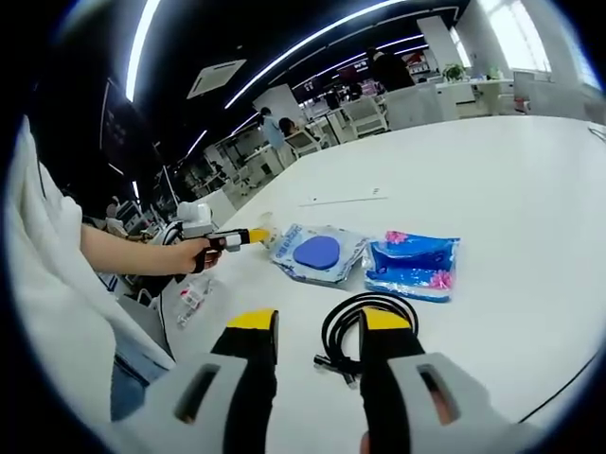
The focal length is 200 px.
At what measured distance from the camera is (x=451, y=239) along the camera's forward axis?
0.25m

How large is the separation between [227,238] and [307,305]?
0.670 ft

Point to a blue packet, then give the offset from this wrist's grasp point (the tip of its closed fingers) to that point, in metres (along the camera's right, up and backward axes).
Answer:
(415, 268), offset (0.130, -0.010, -0.118)

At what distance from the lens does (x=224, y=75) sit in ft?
8.42

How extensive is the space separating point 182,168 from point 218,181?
120.7 cm

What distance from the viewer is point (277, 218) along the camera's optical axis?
631 mm

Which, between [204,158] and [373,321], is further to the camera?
[204,158]

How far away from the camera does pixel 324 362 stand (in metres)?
0.19

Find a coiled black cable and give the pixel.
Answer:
(329, 332)

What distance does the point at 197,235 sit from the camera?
1.146ft

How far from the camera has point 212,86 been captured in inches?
106.68

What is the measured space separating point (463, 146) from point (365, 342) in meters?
0.64

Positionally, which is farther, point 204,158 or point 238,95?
point 204,158

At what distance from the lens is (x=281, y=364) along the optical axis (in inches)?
8.67

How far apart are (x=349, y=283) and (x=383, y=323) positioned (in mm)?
214

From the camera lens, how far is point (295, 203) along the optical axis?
65.4 cm

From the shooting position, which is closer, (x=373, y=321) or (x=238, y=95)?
(x=373, y=321)

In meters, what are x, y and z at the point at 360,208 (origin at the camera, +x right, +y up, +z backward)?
(0.108, 0.029, -0.452)

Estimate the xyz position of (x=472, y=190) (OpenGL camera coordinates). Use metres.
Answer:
(0.320, 0.061, -0.302)
